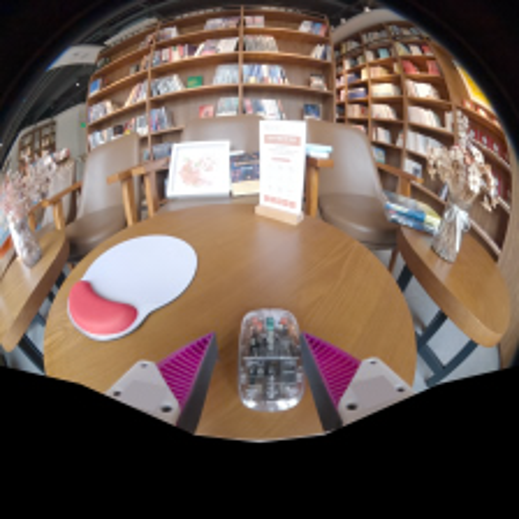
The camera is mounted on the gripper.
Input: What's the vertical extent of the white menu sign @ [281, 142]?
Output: about 20.9 cm
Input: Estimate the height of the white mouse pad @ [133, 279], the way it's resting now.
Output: about 2.0 cm
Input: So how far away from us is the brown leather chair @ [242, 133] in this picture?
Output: about 90.9 cm
